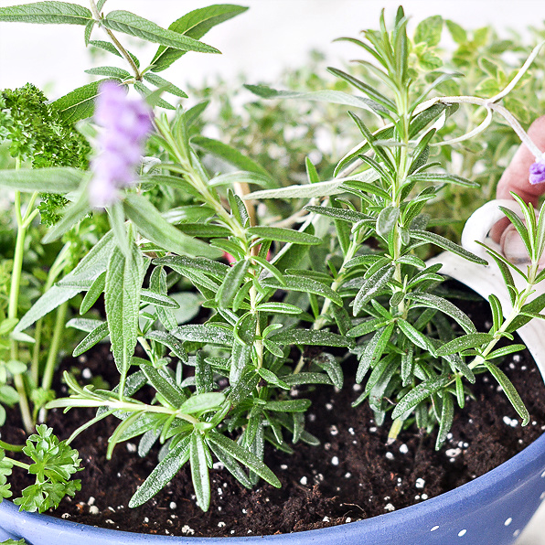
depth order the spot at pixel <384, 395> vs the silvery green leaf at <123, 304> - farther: spot at pixel <384, 395>
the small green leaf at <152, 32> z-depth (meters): 0.363
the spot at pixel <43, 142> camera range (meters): 0.384
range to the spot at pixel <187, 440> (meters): 0.392
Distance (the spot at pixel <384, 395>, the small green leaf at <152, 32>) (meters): 0.180
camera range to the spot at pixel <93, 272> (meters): 0.373
